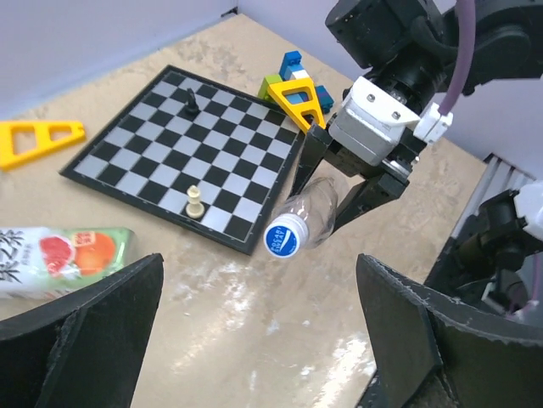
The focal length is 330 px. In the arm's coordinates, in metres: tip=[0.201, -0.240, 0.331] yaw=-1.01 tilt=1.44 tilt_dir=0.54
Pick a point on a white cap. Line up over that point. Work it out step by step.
White cap: at (287, 233)
Going straight down, the gripper lands at: (233, 370)
Offset right in the picture ~ 0.027 m
Offset up in the picture ~ 0.061 m
Picture right, in the arm's axes = (cos(yaw), sin(yaw)) = (cos(-1.01), sin(-1.01)) = (0.532, -0.847)
Picture up, in the arm's axes = (-sin(yaw), cos(yaw)) = (0.847, 0.532)
Move = offset right * picture right + offset up * picture up = 0.027 * (0.532, -0.847) + 0.061 * (0.847, 0.532) = (0.066, 0.010) m
Goal = tip + move = (0.201, -0.240) + (0.066, 0.010) = (0.267, -0.230) m
Length of the move = sqrt(0.066**2 + 0.010**2) = 0.067 m
Lined up before moving (within 0.02 m)? 0.067 >= 0.02, so no
